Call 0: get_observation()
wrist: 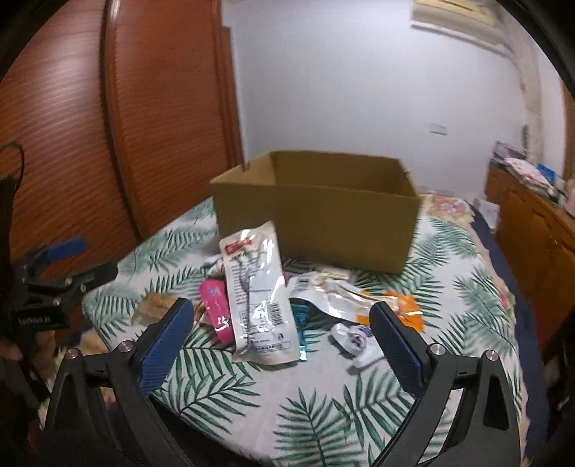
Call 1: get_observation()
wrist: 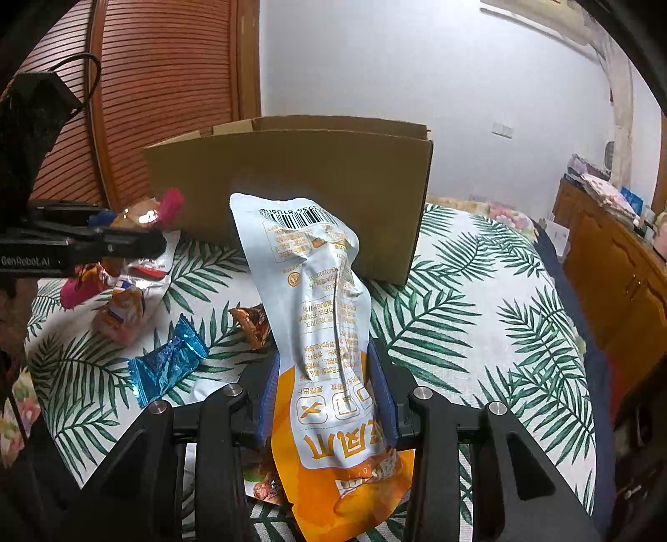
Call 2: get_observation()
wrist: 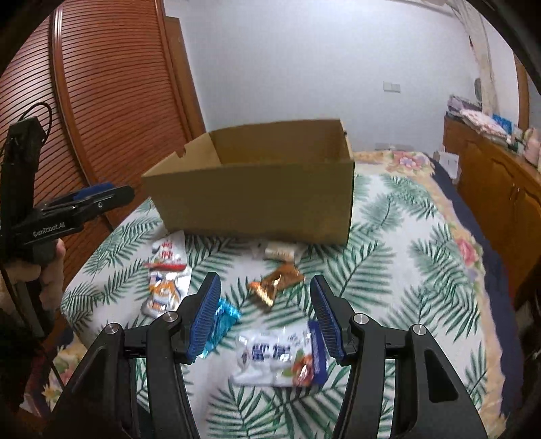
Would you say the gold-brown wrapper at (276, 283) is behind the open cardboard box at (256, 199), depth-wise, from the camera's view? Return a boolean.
false

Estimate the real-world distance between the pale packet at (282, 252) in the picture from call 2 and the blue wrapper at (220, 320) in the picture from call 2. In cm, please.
Somewhere around 12 cm.

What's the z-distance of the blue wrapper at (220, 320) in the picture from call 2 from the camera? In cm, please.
20 cm.

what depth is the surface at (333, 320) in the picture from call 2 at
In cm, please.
Its depth is about 8 cm.

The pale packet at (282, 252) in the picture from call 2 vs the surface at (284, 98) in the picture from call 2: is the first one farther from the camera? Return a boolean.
false

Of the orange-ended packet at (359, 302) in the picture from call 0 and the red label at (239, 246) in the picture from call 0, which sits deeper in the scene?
The red label is further.

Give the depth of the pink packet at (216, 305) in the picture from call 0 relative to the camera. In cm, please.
23 cm from the camera.

